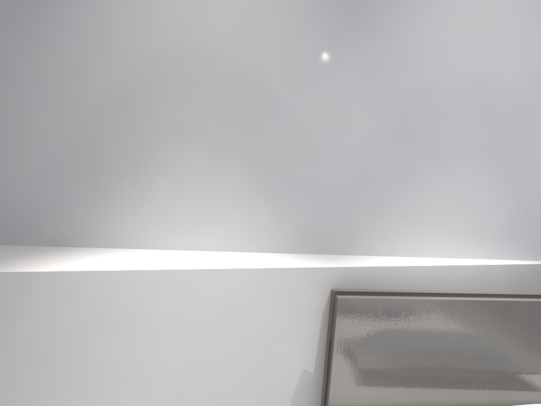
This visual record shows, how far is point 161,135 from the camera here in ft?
5.15

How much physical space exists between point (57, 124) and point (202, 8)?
60 centimetres

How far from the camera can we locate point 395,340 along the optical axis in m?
1.59

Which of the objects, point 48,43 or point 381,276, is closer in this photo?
point 48,43

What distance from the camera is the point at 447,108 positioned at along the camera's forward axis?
1.68 metres

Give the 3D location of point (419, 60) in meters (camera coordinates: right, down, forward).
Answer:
(0.52, -0.50, 1.64)

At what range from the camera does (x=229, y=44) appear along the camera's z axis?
154cm

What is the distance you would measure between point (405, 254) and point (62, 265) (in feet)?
3.94

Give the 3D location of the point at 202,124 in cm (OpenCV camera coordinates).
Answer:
(-23, -26, 158)

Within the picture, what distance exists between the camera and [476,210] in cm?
178

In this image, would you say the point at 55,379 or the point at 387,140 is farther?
the point at 387,140

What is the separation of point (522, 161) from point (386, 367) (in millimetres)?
921

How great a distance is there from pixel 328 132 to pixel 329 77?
0.19 meters

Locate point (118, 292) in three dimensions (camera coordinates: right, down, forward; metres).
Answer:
(-0.47, 0.27, 1.43)

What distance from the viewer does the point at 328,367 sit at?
1.64 m

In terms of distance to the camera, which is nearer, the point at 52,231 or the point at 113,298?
the point at 113,298

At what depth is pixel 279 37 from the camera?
1555 millimetres

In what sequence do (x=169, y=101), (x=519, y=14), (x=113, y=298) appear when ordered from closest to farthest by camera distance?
(x=113, y=298), (x=169, y=101), (x=519, y=14)

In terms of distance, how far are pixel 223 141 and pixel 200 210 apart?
0.83 feet

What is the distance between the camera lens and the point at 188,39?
1520 millimetres

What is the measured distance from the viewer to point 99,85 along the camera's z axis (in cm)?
151

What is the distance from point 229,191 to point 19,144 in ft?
2.28

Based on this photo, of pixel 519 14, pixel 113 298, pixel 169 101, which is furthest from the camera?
pixel 519 14
